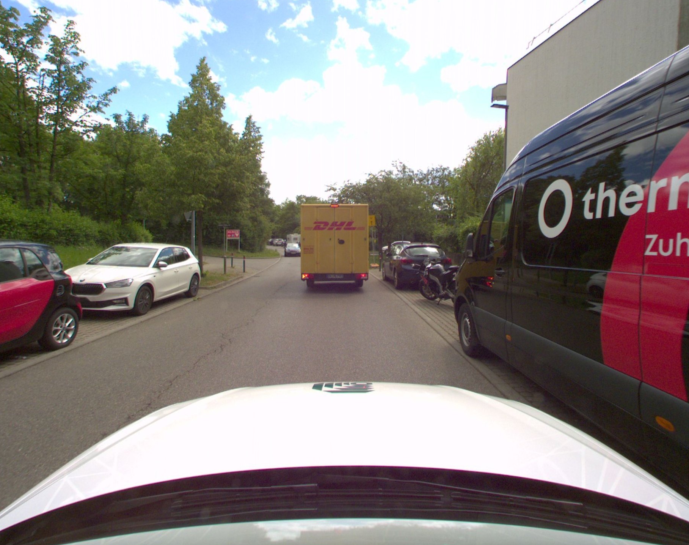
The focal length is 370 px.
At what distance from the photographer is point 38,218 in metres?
13.9

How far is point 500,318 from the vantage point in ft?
12.8

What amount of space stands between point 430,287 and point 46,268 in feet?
24.6

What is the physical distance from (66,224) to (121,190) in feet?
16.1

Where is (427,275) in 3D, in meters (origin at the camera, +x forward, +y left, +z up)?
(9.21, -2.05, -0.05)

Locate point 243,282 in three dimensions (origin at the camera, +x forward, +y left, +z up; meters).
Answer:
(14.41, 3.99, -0.37)

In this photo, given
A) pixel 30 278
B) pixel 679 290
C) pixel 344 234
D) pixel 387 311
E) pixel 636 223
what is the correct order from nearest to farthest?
pixel 679 290, pixel 636 223, pixel 30 278, pixel 387 311, pixel 344 234

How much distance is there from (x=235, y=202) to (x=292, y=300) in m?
5.73

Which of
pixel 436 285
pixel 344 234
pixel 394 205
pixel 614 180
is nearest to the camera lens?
pixel 614 180

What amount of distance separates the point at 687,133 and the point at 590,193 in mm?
698

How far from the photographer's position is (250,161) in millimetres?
13025

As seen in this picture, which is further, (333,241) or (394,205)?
(394,205)

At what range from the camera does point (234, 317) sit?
7721 millimetres

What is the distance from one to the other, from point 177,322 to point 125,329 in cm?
89

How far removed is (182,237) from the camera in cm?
3267

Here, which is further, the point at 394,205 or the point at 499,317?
the point at 394,205

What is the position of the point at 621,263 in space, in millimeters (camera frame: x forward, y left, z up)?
(2201, -1624, 56)

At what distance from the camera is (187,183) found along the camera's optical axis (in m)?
12.8

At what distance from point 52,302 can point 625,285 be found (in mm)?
6518

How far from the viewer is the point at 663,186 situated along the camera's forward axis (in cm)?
192

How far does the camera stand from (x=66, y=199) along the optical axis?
29.4 metres

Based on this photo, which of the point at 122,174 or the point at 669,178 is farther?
the point at 122,174

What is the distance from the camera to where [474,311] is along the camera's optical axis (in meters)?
4.58
